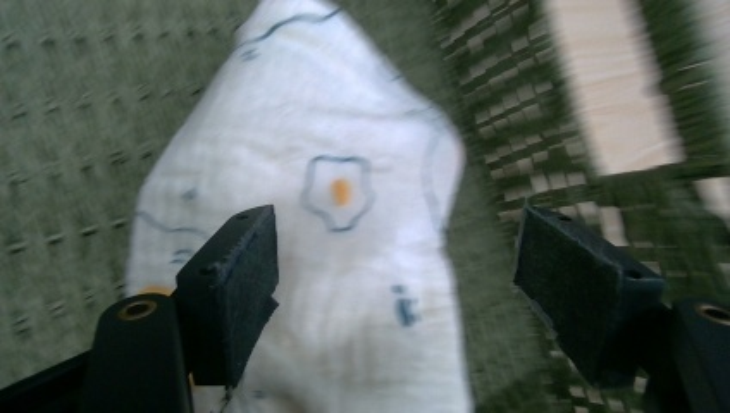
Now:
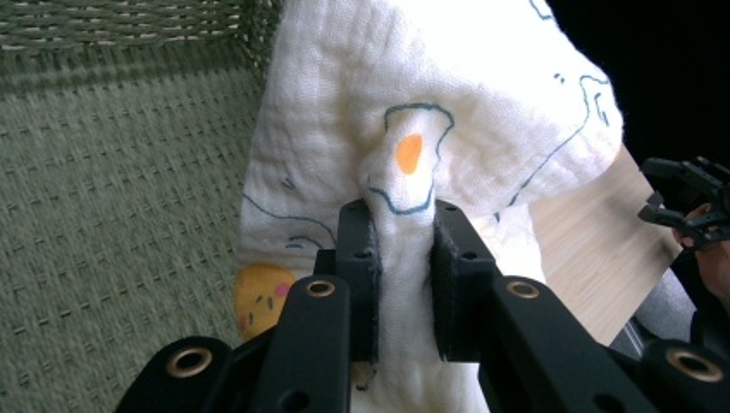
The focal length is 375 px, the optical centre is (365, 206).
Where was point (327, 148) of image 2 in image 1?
moved
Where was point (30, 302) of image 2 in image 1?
[36, 204]
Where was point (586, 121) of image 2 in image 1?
moved
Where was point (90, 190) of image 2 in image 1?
[134, 38]
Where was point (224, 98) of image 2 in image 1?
out of view
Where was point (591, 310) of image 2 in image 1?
out of view
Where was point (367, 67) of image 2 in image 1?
moved
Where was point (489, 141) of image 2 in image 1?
moved
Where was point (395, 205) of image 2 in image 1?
moved
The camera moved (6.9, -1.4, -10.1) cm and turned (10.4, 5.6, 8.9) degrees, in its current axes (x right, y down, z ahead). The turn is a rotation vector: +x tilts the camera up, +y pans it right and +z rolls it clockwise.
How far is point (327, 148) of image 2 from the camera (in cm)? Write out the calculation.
Match in image 1: it moved, so can't triangulate
Estimated depth ≈ 10.7 cm
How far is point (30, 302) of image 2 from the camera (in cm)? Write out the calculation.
Match in image 1: (36, 204)
Lens distortion: small
Corrected for the turn = (36, 204) rotated by (-10.4, -5.6, -8.9) degrees = (-37, 337)
Shift in x = -37 - 30 = -67 px
Pixels from centre = -37 - 365 = -402 px
Depth = (focal length × move right - pixels from centre × move ahead) / shift = (375 × 6.9 - (-402) × (-10.1)) / (-67) = (2587.5 - 4060.2) / (-67) = -1472.7 / (-67) = 22.0 cm
